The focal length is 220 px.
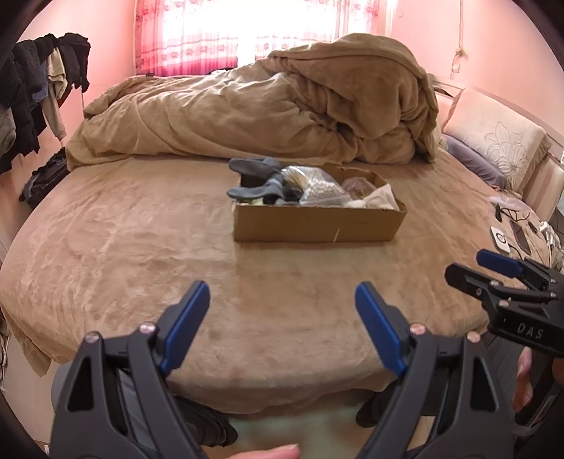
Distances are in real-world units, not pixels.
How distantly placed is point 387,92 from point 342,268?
1.294 ft

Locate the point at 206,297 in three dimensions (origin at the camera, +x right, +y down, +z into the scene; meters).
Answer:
(-0.042, 0.039, 0.114)

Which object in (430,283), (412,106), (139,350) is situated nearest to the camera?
(139,350)

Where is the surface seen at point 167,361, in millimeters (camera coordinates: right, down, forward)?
(-43, 50, 62)

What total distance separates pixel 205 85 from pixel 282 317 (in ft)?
2.311

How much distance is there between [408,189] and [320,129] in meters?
0.277

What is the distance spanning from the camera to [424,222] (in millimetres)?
379

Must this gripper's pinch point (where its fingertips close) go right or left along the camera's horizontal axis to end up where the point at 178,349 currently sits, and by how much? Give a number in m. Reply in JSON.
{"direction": "left", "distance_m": 0.042}

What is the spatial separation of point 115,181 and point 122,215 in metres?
0.173

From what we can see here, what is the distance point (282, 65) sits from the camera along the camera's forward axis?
19.43 inches

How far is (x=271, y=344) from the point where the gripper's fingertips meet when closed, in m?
0.121

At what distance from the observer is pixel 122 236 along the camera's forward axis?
28.2 centimetres

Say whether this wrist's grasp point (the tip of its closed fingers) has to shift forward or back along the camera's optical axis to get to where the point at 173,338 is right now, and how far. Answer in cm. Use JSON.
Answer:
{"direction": "back", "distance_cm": 6.0}

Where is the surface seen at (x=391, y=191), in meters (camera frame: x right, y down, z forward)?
(0.169, -0.057, 0.296)

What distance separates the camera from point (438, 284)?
26.8 cm

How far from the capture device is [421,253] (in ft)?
1.024

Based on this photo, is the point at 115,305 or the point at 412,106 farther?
the point at 412,106

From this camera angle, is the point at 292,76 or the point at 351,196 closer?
the point at 351,196

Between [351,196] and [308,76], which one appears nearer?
[351,196]

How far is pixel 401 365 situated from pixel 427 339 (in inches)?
0.63

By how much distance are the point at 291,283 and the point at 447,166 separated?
92.4cm

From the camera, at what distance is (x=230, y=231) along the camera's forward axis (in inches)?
12.28

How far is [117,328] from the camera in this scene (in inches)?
7.26

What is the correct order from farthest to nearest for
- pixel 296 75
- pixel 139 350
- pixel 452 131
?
pixel 452 131 > pixel 296 75 > pixel 139 350

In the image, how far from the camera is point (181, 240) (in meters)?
0.287

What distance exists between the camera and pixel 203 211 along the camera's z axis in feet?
1.122

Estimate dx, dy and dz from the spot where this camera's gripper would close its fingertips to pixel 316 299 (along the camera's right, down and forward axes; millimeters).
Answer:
(44, 52, 120)
